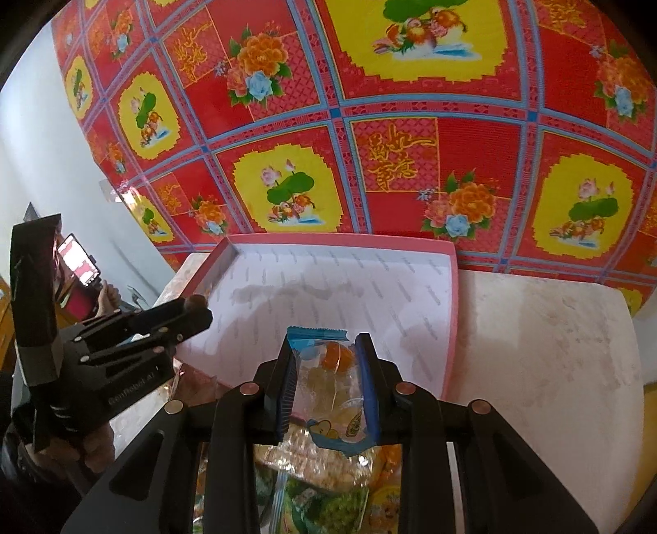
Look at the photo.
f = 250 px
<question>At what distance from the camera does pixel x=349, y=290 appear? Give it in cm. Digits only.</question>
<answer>24.5</answer>
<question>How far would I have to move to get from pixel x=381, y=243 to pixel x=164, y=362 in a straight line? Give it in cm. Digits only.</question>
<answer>21.2</answer>
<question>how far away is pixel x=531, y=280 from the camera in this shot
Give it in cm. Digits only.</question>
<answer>19.4</answer>
